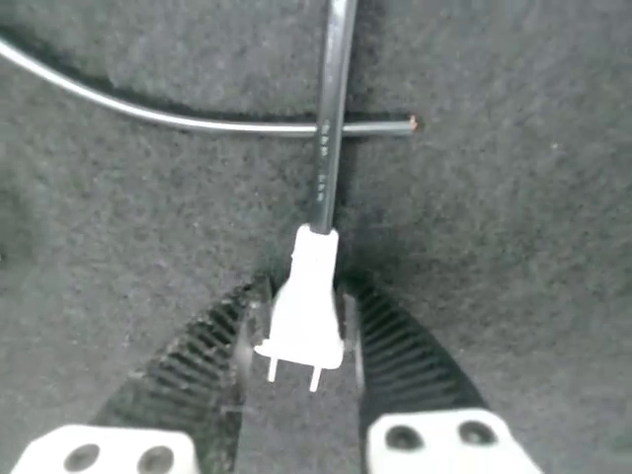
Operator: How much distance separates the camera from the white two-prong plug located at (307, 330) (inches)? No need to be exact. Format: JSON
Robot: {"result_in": 4}
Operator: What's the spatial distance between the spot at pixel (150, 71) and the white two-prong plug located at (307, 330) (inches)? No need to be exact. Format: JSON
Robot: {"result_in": 3}
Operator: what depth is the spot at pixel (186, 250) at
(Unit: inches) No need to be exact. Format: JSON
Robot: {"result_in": 4}
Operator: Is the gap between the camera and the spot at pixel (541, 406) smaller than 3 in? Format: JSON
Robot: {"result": false}
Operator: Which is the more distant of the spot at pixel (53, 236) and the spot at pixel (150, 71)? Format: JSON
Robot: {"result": "spot at pixel (53, 236)"}
